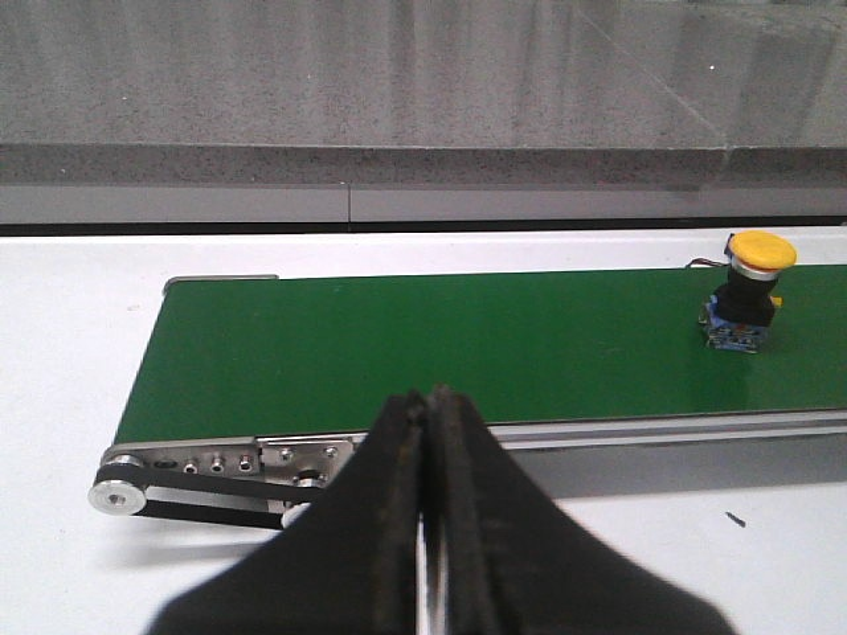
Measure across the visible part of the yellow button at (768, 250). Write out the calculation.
Real size ≈ 3.7 cm
Edge pixels: (731, 250), (794, 250)
Size in pixels = 794 − 731 = 63 px
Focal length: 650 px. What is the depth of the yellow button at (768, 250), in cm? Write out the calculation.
Depth = focal length × real size ÷ size in pixels = 650 × 3.7 ÷ 63 = 38.2 cm
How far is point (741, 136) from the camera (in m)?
0.666
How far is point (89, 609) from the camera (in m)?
0.345
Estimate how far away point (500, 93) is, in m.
0.736
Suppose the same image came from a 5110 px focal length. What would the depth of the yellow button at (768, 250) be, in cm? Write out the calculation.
Depth = focal length × real size ÷ size in pixels = 5110 × 3.7 ÷ 63 = 300.1 cm
